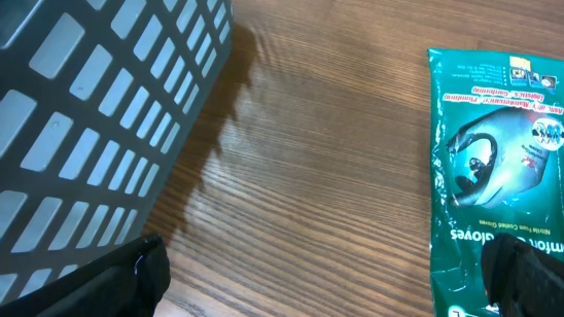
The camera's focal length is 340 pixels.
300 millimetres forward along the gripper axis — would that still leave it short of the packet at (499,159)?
Nope.

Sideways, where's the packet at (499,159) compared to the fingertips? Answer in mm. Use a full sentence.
Relative to the jaws, the side-to-side position of the packet at (499,159) is 155 millimetres to the right.

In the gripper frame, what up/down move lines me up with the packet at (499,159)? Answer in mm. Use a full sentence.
The up/down offset of the packet at (499,159) from the tool axis, in the gripper frame, is 82 millimetres down.

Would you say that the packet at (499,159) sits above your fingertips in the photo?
Yep.

